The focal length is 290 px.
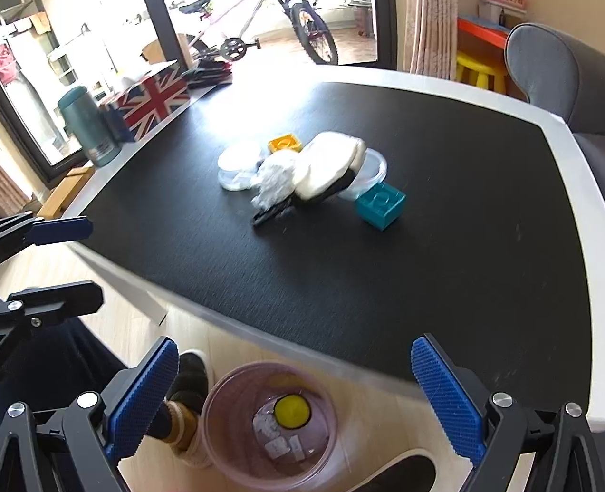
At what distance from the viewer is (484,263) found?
0.708 feet

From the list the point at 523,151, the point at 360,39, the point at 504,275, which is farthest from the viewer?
the point at 360,39

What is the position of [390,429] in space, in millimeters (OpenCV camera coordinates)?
(187, 378, 501)

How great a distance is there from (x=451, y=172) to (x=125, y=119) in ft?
1.673

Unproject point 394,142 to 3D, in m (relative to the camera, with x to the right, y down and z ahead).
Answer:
(0.113, -0.127, 0.330)

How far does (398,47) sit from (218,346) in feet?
5.194

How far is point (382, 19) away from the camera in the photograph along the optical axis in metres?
1.126

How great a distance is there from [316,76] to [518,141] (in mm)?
378

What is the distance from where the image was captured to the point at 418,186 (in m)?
0.278

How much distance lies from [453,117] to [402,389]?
0.374m

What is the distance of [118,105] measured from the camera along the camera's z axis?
15.25 inches

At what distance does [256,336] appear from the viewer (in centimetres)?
21.2

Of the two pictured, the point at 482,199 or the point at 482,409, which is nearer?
the point at 482,409

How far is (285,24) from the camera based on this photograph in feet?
7.605

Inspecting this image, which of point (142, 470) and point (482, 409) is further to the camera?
point (142, 470)

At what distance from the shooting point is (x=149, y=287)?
0.839 ft

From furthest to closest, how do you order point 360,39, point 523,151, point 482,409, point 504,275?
point 360,39, point 523,151, point 504,275, point 482,409

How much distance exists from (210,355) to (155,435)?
279 millimetres

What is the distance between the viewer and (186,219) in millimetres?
296

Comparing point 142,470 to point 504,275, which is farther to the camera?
point 142,470

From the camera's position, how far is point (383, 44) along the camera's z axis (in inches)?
48.87

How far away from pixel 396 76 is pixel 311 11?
134.4cm

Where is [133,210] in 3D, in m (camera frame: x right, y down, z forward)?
(-0.213, -0.047, 0.325)
